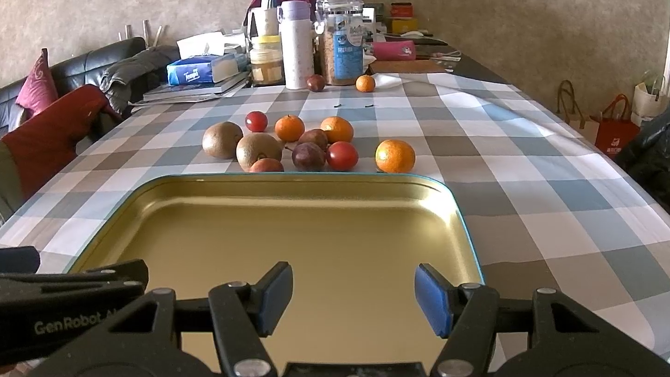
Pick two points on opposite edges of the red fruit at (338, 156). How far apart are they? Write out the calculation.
True size ~ 3.6 cm
Edge pixels: (326, 156), (358, 156)
Size in the image = 358 - 326 = 32 px
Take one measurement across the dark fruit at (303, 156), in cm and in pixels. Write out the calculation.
True size ~ 3.8 cm
Edge pixels: (292, 156), (325, 156)
Size in the image = 325 - 292 = 33 px
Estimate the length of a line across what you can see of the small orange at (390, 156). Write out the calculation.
True size ~ 4.3 cm
Edge pixels: (375, 156), (415, 156)
Size in the image = 415 - 375 = 40 px
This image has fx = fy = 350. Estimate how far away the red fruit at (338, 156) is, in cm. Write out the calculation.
Distance = focal length * true size / size in the image = 350 * 3.6 / 32 = 39.4 cm
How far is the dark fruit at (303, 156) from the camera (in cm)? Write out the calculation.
Distance = focal length * true size / size in the image = 350 * 3.8 / 33 = 40.3 cm
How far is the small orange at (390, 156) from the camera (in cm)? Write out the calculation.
Distance = focal length * true size / size in the image = 350 * 4.3 / 40 = 37.6 cm
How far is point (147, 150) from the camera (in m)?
0.49
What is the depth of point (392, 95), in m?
0.66
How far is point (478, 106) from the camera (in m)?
0.59
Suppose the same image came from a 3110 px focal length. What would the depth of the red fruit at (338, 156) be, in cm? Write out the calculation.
Distance = focal length * true size / size in the image = 3110 * 3.6 / 32 = 349.9 cm
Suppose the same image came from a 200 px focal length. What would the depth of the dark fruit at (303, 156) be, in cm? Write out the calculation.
Distance = focal length * true size / size in the image = 200 * 3.8 / 33 = 23.0 cm
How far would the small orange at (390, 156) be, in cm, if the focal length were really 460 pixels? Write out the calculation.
Distance = focal length * true size / size in the image = 460 * 4.3 / 40 = 49.5 cm
